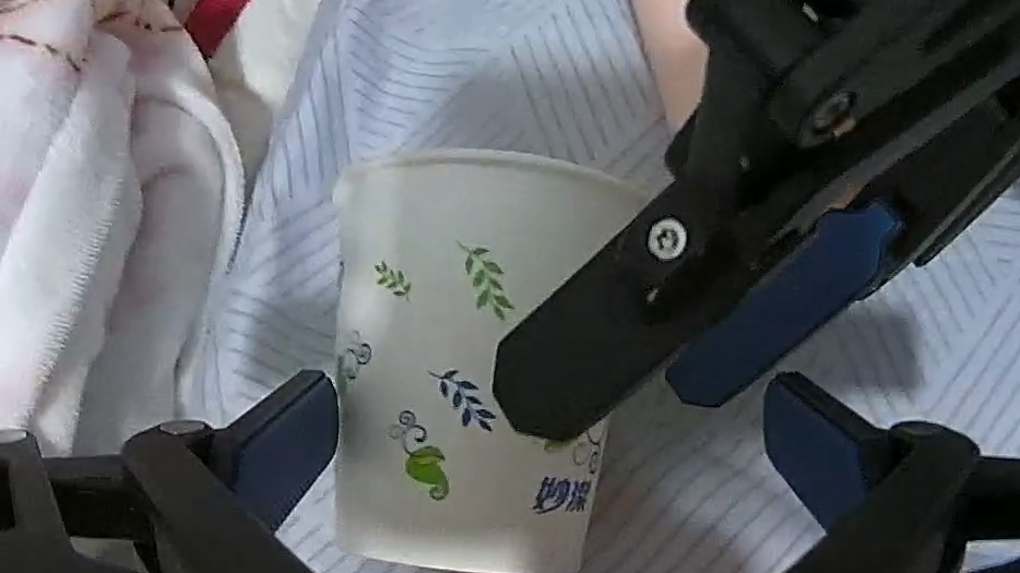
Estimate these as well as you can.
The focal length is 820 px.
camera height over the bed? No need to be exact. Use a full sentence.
The lens's height over the bed is 8 inches.

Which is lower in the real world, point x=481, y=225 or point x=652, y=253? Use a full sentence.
The one that's lower is point x=481, y=225.

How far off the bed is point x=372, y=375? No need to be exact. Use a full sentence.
Relative to the bed, the height of point x=372, y=375 is 2 inches.

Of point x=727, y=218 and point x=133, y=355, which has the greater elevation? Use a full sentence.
The one that's higher is point x=727, y=218.

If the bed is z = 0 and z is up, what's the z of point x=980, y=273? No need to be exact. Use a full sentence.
Relative to the bed, the height of point x=980, y=273 is 0 inches.

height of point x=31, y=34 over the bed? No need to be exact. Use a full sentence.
Point x=31, y=34 is 3 inches above the bed.

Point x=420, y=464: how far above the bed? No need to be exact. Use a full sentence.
Point x=420, y=464 is 2 inches above the bed.

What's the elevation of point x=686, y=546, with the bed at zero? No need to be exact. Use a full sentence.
Point x=686, y=546 is 0 inches above the bed.

